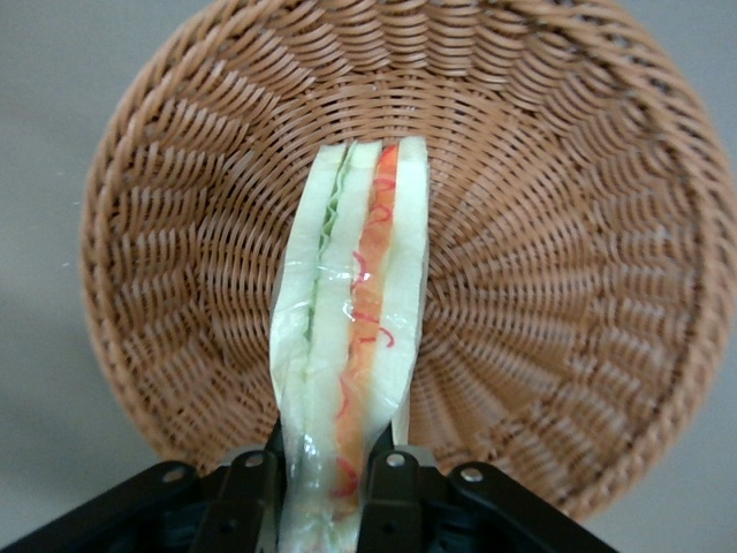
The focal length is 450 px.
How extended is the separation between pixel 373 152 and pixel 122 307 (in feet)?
0.469

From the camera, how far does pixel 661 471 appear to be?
11.13 inches

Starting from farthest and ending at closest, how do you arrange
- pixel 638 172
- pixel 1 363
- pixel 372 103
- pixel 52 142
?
pixel 1 363 → pixel 52 142 → pixel 372 103 → pixel 638 172

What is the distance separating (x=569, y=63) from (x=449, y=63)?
0.052 metres

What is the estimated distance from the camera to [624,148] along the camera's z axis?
0.191 metres

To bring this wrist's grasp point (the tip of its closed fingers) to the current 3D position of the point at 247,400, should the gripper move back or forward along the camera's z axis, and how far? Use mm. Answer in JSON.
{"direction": "forward", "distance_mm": 104}

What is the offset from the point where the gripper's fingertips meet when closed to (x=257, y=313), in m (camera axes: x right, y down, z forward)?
(-0.052, -0.035, 0.087)

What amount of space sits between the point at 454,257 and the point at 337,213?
0.275ft

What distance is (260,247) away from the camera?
0.240 meters

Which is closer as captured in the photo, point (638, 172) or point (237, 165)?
point (638, 172)

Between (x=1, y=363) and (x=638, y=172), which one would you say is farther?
(x=1, y=363)

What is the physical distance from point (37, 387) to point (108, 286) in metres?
0.139

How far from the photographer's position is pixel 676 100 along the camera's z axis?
0.168 metres

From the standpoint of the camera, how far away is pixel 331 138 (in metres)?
0.220

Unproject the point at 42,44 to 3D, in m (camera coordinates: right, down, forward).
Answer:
(-0.168, -0.122, 0.228)

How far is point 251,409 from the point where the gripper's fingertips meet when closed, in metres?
0.123

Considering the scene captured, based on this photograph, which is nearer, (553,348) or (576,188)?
(576,188)

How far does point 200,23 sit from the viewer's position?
170 millimetres

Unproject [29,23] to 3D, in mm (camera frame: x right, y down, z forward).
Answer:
(-172, -130, 225)

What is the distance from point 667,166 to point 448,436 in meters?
0.179

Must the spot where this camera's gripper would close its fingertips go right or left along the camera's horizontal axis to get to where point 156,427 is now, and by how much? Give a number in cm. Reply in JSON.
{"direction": "left", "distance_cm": 10.0}

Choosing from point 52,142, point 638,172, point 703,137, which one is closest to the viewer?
point 703,137

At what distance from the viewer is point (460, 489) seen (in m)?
0.106

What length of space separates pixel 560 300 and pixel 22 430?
352 mm

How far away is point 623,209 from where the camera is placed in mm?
209

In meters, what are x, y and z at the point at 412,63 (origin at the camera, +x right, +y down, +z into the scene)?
(0.019, -0.103, 0.209)

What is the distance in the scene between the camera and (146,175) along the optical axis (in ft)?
0.665
